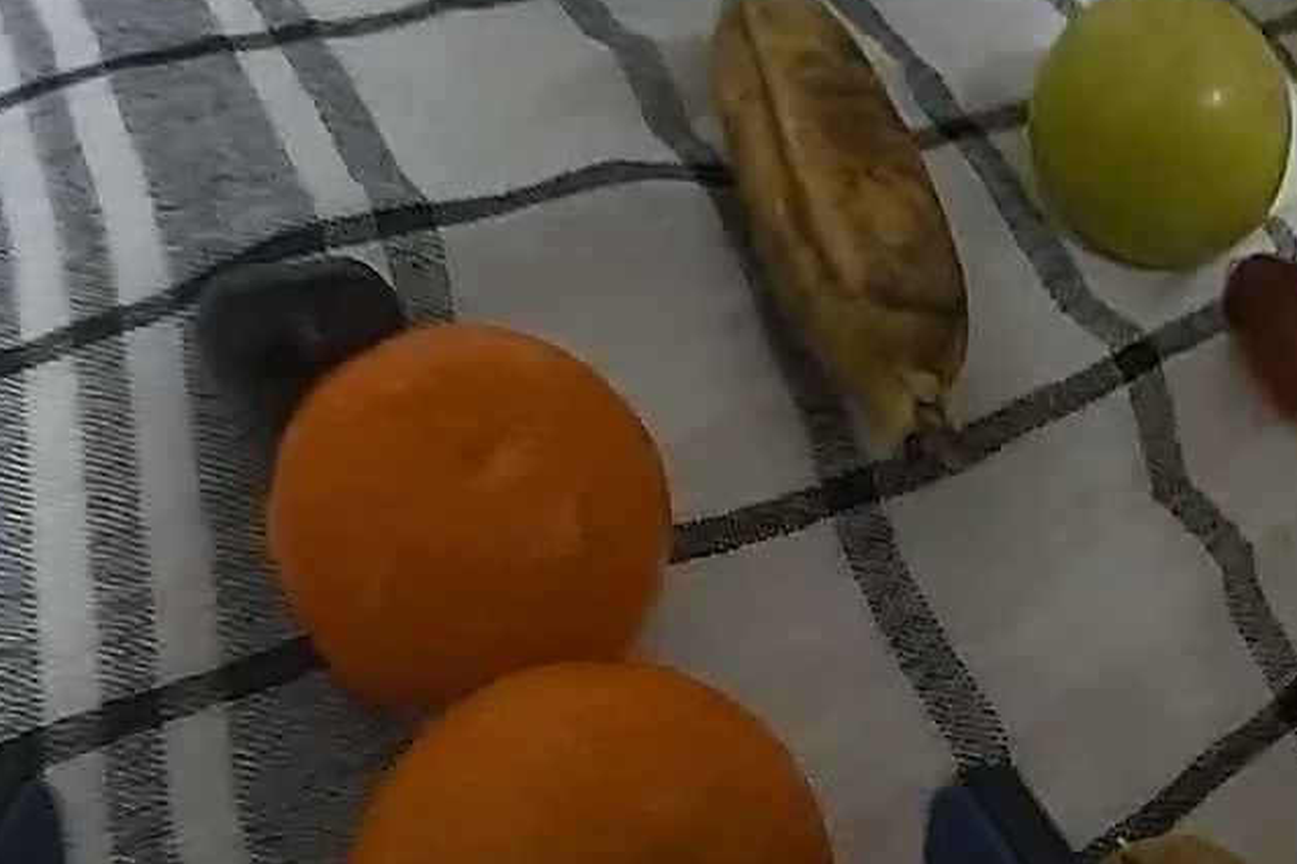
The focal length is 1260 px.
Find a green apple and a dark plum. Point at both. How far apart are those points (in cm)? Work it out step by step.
Green apple: pixel (1161, 123), depth ≈ 17.8 cm
Dark plum: pixel (299, 323), depth ≈ 15.9 cm
Difference in the image plane ≈ 13.7 cm
Depth difference = 17.8 − 15.9 = 1.9 cm
Straight-line distance = √(difference in the image plane² + depth difference²) = √(13.7² + 1.9²) = 13.8 cm
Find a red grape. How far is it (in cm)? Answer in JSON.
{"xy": [1295, 333], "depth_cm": 17.8}
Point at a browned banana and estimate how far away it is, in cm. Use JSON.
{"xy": [836, 201], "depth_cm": 17.1}
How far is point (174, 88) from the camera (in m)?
0.216
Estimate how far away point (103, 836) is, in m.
0.141
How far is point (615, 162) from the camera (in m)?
0.207
